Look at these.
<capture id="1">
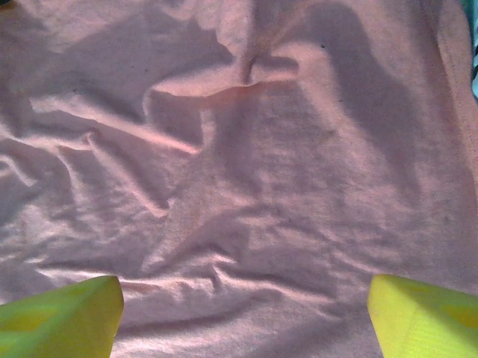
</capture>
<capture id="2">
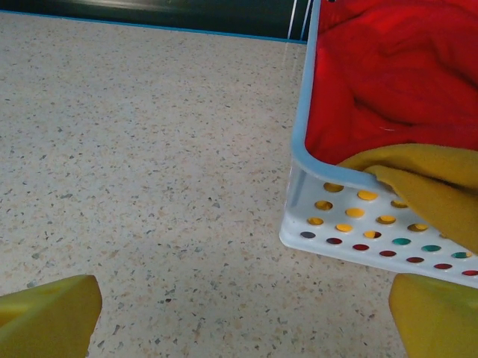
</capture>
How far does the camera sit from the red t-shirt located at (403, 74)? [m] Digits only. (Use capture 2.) 0.183
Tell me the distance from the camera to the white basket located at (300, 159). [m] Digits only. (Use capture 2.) 0.117
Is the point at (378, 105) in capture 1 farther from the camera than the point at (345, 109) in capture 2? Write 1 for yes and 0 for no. 1
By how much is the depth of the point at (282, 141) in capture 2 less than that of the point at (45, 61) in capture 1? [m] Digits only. 0.038
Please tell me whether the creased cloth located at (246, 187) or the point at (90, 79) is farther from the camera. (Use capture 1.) point at (90, 79)
